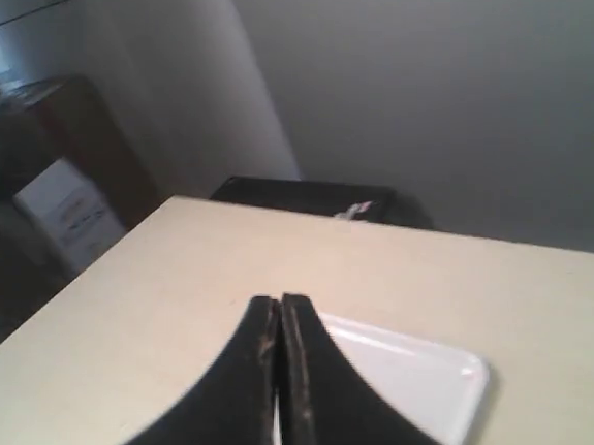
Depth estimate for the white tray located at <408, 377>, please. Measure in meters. Depth: 0.564 meters.
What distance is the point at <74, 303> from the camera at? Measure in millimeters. About 980 millimeters from the camera.
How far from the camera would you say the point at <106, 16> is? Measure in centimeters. The camera is 143.2 centimeters from the point at <106, 16>.
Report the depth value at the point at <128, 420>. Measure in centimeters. Its depth is about 67.0 centimeters.
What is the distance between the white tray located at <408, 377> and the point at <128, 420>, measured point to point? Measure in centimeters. Straight line: 36.5 centimeters.
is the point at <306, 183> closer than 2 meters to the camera Yes.
